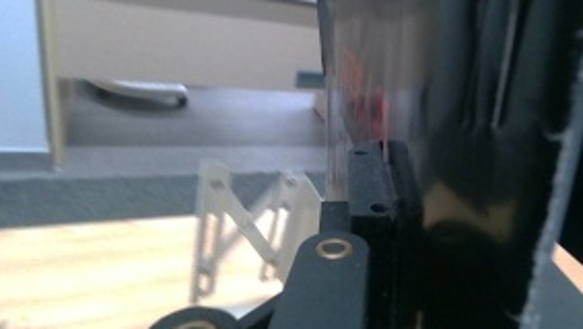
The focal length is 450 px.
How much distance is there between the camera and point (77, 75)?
148.5 centimetres

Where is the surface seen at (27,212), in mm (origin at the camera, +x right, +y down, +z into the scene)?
(-768, 141, 1418)

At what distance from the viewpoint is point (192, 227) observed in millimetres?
569

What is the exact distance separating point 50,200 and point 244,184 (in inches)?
24.34

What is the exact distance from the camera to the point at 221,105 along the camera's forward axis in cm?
224.0

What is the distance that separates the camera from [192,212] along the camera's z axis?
1544 mm

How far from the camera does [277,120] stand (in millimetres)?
2235

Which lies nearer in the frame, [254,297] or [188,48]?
[254,297]

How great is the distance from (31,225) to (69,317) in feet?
3.561

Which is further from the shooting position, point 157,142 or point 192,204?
point 157,142

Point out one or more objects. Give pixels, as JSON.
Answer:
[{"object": "glossy cover", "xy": [466, 161]}]

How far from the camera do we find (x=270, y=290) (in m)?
0.498

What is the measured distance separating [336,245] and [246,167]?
1768mm

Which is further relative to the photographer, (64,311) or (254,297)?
(254,297)

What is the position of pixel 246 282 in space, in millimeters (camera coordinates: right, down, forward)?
(-48, 129, 501)

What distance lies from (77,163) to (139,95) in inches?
19.95

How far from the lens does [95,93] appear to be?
209.5cm

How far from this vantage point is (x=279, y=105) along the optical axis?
93.31 inches
